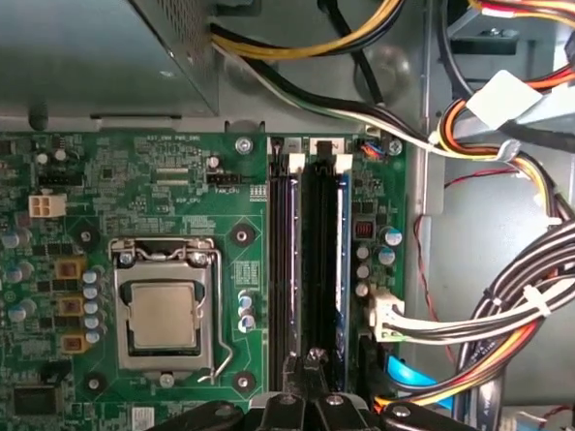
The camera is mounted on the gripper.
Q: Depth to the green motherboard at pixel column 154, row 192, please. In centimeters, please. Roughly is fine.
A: 18 centimeters, roughly.
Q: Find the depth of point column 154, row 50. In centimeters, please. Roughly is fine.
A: 9 centimeters.
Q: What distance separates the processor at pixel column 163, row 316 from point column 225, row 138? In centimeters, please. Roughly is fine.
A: Straight line: 9 centimeters.
